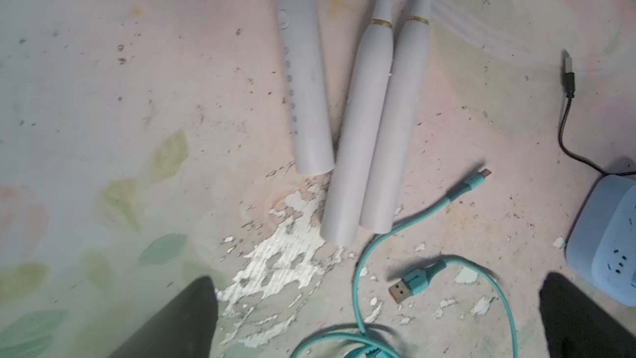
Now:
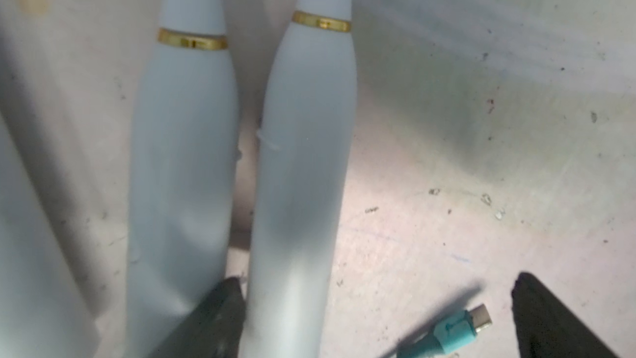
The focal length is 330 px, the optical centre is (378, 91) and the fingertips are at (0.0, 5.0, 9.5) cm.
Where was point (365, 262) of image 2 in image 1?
[434, 141]
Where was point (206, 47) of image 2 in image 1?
[385, 25]
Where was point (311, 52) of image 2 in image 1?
[414, 31]
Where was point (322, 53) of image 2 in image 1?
[418, 31]
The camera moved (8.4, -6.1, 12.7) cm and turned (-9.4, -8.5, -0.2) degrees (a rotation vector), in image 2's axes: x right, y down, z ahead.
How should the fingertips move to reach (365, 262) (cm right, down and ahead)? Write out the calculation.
Match in image 1: (434, 141)
Lens distortion: small
Corrected for the turn = (434, 141) rotated by (9.4, 8.5, 0.2) degrees = (485, 88)
Parallax in y = 88 - 262 = -174 px
Pixels from centre = 88 - 91 = -3 px
Depth = (focal length · move down - pixels from centre · move ahead) / parallax = (330 · (-6.1) - (-3) · 12.7) / (-174) = (-2013 - (-38.1)) / (-174) = -1974.9 / (-174) = 11.3 cm
Right of the camera ≈ -0.4 cm
Down from the camera ≈ 5.4 cm
From the fingertips = (right, down, depth) - fingertips = (-0.4, 5.4, 11.3) - (0.0, 5.0, 9.5) = (-0.4, 0.4, 1.8) cm
If I closed now, would that point be between the fingertips? maybe
